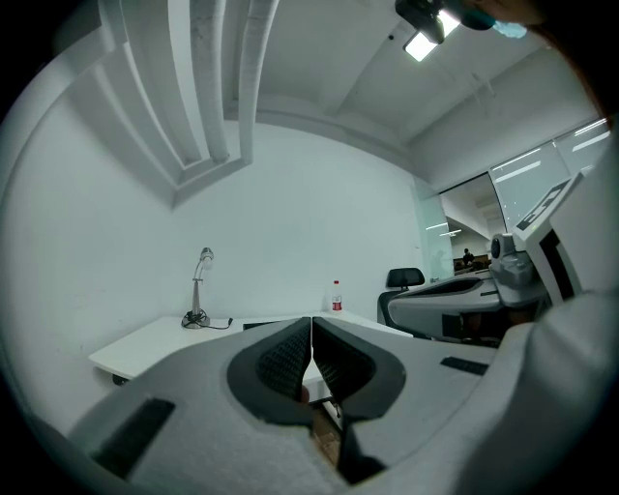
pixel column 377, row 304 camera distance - 117.2 cm.
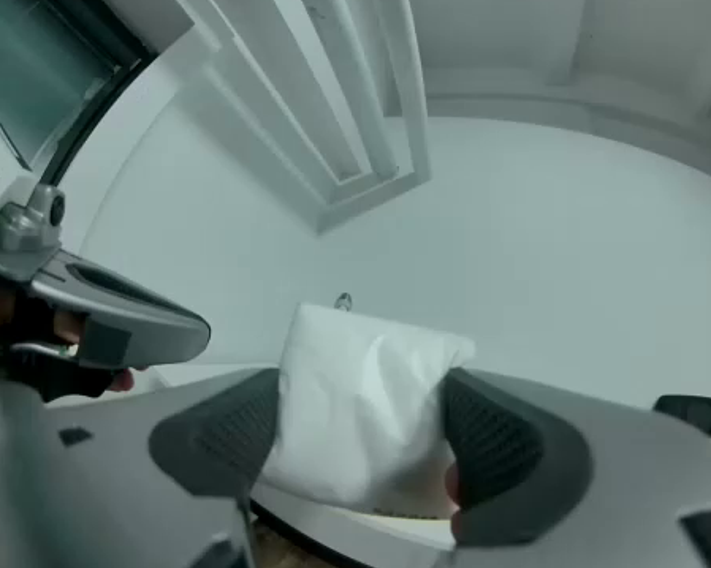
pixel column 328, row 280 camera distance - 118.9 cm.
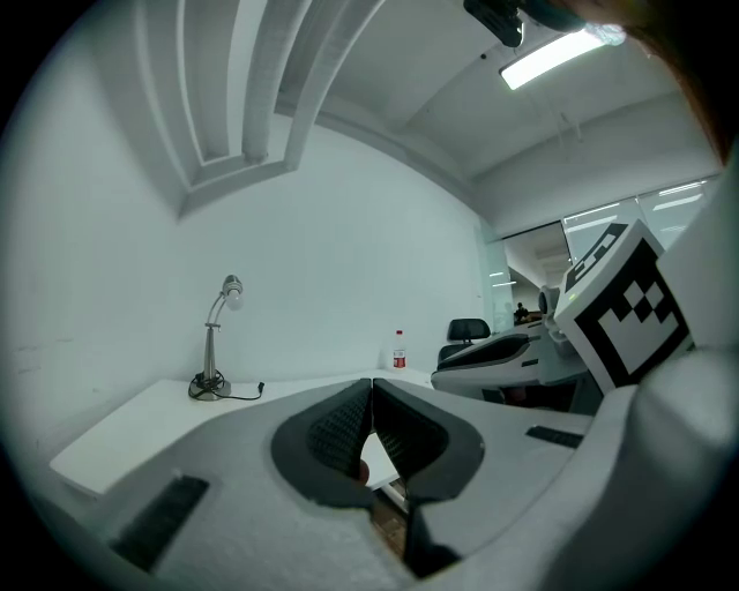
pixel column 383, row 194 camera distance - 114.5 cm.
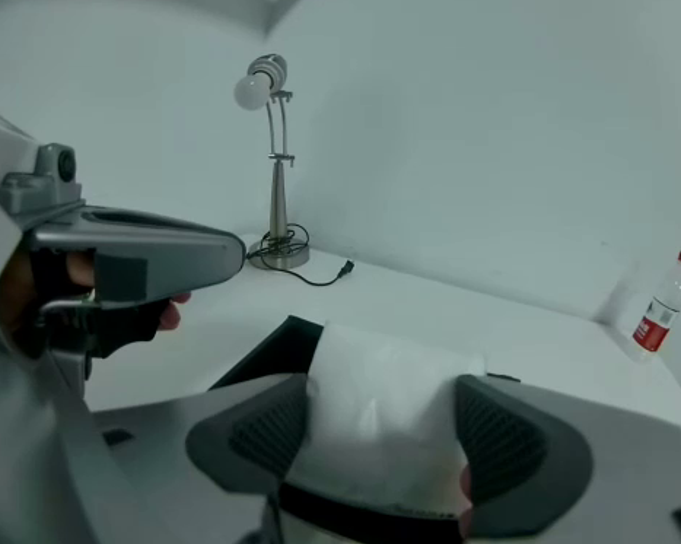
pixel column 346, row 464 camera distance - 7.9 cm.
